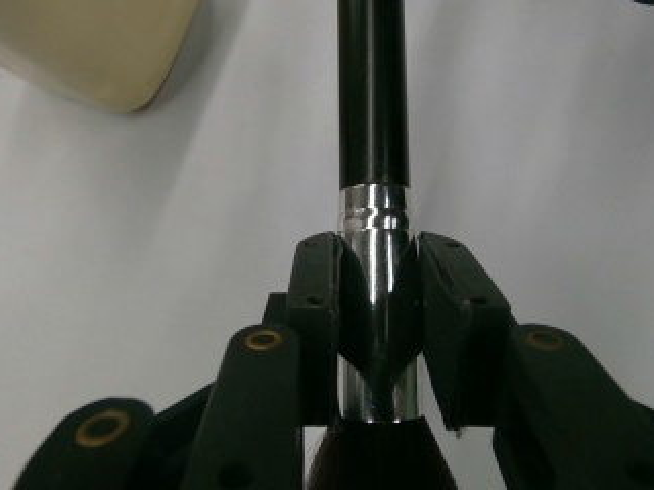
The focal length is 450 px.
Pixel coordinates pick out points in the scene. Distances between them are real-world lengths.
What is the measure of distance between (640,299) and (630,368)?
0.026m

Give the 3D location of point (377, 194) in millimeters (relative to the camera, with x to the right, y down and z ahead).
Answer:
(10, -10, 85)

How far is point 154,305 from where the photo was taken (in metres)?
0.195

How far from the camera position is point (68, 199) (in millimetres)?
208

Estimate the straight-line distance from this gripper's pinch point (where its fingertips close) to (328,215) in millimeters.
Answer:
76

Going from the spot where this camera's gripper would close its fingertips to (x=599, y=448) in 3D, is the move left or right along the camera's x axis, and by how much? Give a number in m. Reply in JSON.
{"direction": "right", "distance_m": 0.019}

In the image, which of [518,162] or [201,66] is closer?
[518,162]

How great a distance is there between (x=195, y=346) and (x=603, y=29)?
0.693 ft

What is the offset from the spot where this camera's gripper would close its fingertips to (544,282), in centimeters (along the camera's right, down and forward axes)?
(7.2, 0.7, 5.5)

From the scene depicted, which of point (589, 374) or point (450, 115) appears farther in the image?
point (450, 115)

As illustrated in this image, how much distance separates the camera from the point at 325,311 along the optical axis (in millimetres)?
72

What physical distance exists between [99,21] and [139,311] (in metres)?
0.115

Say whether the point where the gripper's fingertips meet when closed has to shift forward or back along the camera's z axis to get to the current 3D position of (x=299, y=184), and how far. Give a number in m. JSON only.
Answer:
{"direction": "forward", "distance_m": 0.076}

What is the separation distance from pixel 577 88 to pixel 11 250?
10.22 inches

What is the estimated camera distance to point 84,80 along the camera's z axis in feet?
0.556

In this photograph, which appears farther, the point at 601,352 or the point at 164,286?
the point at 164,286

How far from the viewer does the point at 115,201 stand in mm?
203

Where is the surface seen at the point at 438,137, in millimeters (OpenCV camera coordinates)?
(46, -44, 181)

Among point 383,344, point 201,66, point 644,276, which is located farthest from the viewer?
point 201,66

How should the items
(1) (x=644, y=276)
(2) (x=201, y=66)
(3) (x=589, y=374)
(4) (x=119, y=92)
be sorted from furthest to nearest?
(2) (x=201, y=66) → (4) (x=119, y=92) → (1) (x=644, y=276) → (3) (x=589, y=374)

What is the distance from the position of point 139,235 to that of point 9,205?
72 millimetres

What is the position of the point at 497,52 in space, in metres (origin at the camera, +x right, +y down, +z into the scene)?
(0.070, -0.079, 0.180)

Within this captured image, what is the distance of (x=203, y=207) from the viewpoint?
7.71 inches

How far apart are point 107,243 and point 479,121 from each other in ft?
0.560

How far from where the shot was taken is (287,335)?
7.0 cm

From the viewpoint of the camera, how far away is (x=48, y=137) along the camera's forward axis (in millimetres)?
213

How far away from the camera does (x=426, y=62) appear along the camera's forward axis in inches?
7.29
